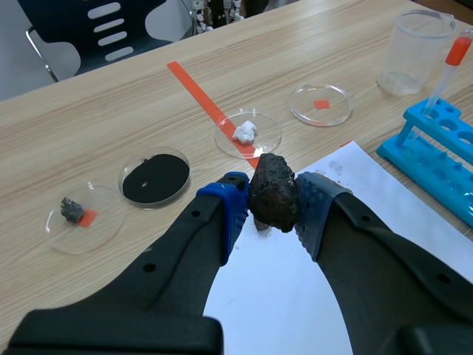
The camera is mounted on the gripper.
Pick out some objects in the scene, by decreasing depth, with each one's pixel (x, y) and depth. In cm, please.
- black chair: [103, 32]; 99.0 cm
- clear petri dish: [323, 105]; 43.5 cm
- red tape strip: [228, 128]; 41.2 cm
- clear petri dish: [268, 136]; 40.0 cm
- white chunk: [245, 133]; 38.7 cm
- clear plastic beaker: [418, 38]; 37.6 cm
- clear petri dish: [155, 177]; 36.2 cm
- black powder: [159, 177]; 36.1 cm
- blue test tube rack: [431, 168]; 34.2 cm
- red tape strip: [89, 215]; 33.5 cm
- gray rock: [72, 211]; 32.0 cm
- clear petri dish: [66, 237]; 31.9 cm
- white paper sheet: [270, 297]; 27.5 cm

